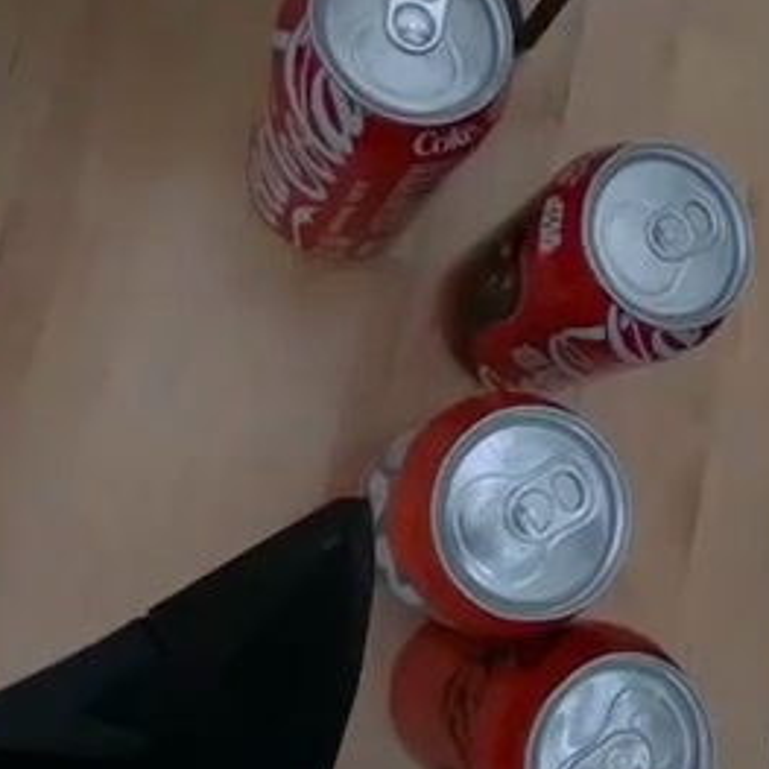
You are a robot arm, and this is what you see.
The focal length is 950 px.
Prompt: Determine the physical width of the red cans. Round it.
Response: 7 cm

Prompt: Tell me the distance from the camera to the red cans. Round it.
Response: 24 cm

